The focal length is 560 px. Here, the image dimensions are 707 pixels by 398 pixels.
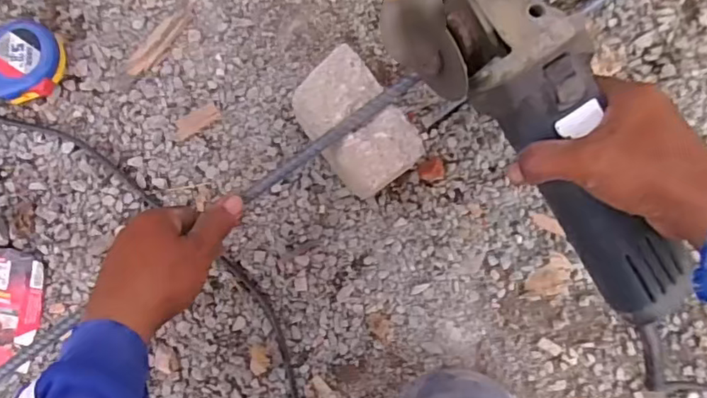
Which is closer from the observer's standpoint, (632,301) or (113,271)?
(113,271)

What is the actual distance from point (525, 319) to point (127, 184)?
38.6 cm

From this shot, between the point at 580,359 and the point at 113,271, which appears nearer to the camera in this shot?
the point at 113,271

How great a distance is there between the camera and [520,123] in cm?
38.3

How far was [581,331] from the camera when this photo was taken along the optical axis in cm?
53.4

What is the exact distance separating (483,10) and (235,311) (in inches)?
12.83

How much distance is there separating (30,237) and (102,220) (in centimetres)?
6.9

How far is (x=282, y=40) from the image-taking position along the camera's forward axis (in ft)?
1.72

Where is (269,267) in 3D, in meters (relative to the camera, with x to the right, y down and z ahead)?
(-0.080, 0.064, 0.511)

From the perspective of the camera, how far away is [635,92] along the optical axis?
0.39 m

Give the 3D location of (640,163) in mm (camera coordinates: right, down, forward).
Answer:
(164, -21, 357)

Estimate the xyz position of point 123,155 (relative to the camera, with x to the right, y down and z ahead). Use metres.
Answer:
(-0.219, -0.042, 0.500)

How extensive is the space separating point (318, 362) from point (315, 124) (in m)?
0.22

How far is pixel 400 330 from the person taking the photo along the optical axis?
0.52m

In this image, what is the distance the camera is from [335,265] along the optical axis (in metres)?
0.52

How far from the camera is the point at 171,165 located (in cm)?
50.7

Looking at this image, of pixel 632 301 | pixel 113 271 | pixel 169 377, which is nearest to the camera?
pixel 113 271

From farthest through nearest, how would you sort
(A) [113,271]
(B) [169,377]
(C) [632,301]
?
(B) [169,377], (C) [632,301], (A) [113,271]

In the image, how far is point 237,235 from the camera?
20.14 inches

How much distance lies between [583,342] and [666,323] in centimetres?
7.4

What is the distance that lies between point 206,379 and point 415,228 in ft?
0.78

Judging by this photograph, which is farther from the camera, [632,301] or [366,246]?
[366,246]

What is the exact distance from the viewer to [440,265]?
1.715ft
